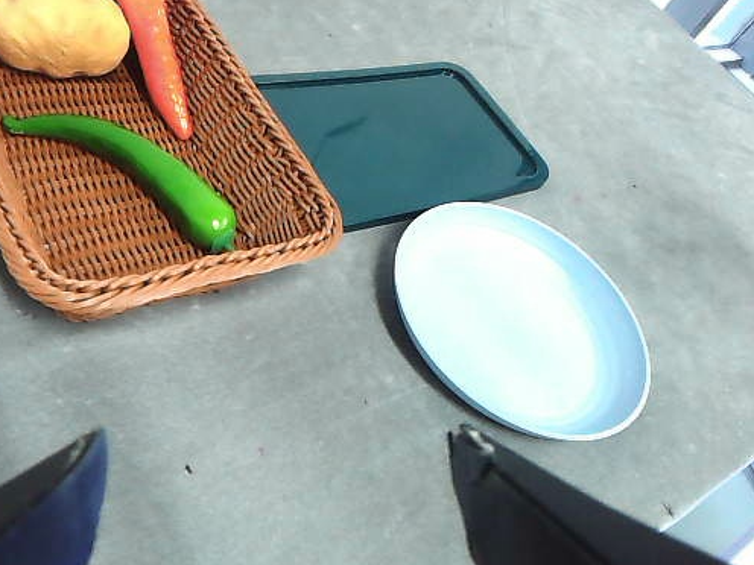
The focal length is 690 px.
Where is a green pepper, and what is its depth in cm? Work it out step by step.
Position in the image: (133, 167)
Edge pixels: (44, 115), (237, 231)
Apparent size = sqrt((237 - 44)^2 + (231 - 115)^2) = 225 px
Physical size: about 14.4 cm
Distance = focal length * physical size / apparent size = 690 * 14.4 / 225 = 44.2 cm
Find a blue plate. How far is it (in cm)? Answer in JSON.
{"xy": [525, 319], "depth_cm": 51.6}
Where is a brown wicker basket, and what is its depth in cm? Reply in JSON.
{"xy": [285, 173], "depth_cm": 44.1}
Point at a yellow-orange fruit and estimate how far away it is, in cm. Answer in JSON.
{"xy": [55, 28], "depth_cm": 43.8}
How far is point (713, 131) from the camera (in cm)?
81.2
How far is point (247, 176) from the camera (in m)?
0.46
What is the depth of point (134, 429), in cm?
36.7
